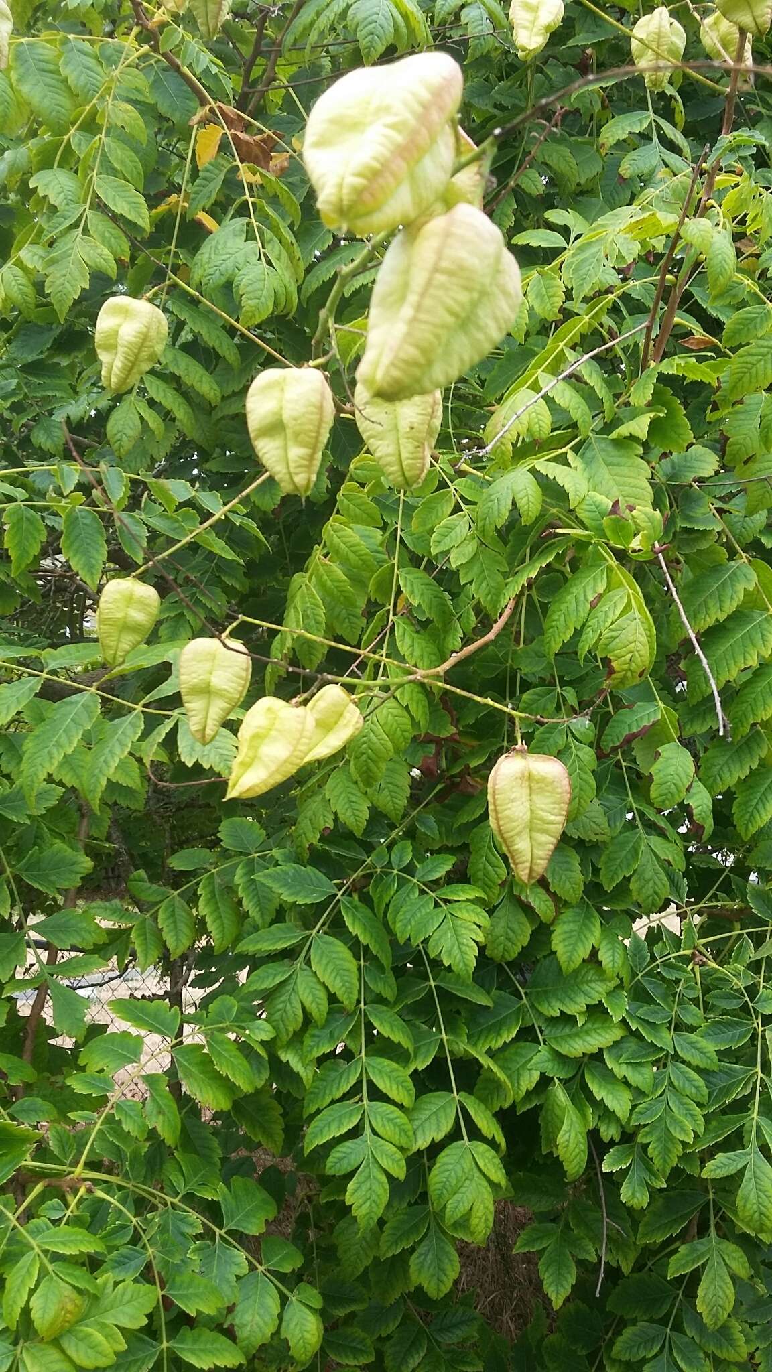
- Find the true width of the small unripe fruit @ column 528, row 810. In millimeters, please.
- Somewhere near 27 mm.
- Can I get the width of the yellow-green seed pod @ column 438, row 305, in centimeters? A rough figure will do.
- 3 cm
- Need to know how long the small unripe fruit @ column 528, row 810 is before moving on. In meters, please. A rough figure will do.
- My estimate is 0.05 m.
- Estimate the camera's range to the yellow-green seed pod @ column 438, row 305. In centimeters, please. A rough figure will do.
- Estimated at 31 cm.
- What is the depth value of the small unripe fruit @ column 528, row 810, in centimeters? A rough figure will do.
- 49 cm.
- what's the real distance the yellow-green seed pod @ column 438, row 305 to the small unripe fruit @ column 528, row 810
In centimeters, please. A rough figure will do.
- Close to 22 cm.
